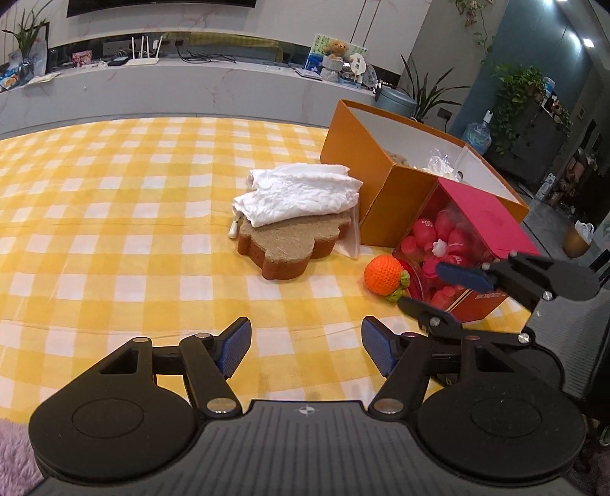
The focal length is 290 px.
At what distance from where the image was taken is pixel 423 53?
5.285ft

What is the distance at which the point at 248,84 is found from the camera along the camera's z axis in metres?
1.38

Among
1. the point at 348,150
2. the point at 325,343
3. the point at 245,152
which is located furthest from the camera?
the point at 245,152

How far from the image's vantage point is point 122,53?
1116mm

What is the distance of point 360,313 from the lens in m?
0.27

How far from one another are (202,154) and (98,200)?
16.9 cm

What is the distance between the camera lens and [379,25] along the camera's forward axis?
141.2 centimetres

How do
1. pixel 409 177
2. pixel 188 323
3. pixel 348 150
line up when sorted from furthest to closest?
pixel 348 150 > pixel 409 177 > pixel 188 323

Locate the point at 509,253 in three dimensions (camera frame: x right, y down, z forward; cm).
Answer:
(15.7, -0.1, 17.8)

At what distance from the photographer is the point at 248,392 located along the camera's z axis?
0.19 metres

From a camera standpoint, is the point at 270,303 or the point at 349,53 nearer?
the point at 270,303

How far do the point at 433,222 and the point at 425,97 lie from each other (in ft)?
6.66

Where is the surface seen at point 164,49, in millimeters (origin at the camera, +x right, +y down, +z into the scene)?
(-852, -1234, 1211)

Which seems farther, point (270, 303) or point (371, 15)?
point (371, 15)

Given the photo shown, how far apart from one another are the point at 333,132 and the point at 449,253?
259 millimetres

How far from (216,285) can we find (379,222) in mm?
188

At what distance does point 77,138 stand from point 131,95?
125.4cm

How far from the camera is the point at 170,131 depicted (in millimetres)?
415

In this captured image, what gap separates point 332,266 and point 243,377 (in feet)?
0.50

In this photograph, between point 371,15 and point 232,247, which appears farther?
point 371,15

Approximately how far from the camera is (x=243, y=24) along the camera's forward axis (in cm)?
126.5

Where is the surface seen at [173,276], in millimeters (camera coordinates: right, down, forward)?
(-120, 19, 236)

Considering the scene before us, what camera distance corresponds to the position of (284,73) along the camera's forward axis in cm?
141.4
